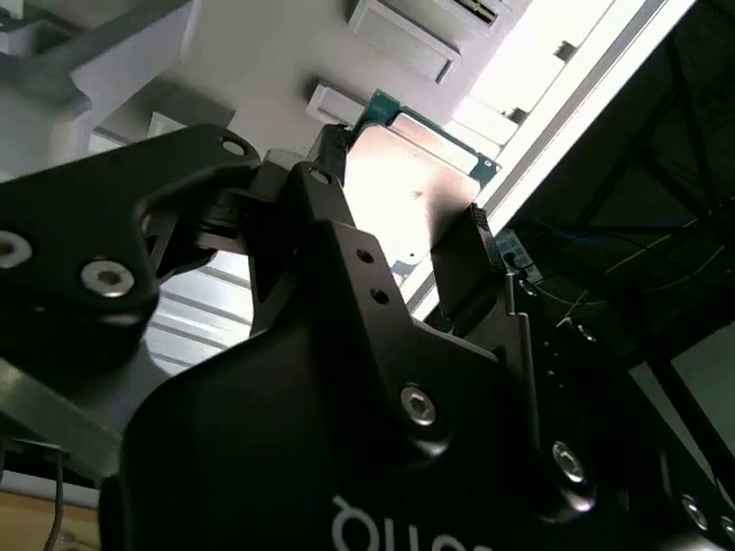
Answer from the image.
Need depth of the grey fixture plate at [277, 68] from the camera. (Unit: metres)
0.242 metres
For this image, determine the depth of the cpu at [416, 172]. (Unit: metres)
0.143 metres
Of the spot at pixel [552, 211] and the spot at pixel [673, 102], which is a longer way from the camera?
the spot at pixel [552, 211]
